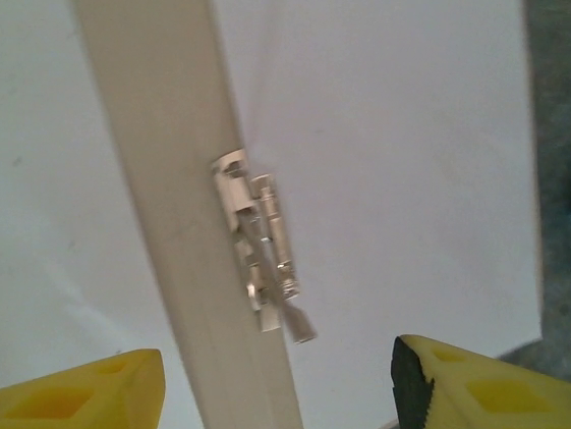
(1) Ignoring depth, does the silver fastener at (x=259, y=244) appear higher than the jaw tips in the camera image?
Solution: yes
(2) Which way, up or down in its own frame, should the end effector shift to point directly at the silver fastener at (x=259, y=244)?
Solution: down
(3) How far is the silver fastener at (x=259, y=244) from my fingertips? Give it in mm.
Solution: ~123 millimetres
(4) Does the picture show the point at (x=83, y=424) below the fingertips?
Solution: yes
